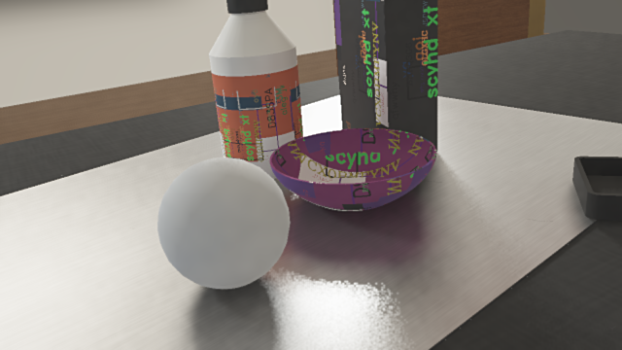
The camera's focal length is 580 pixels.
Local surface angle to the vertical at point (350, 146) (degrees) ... 37
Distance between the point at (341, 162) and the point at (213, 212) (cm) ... 18.8
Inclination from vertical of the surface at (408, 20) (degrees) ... 0
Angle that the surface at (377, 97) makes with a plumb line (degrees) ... 0
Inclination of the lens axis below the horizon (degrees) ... 21
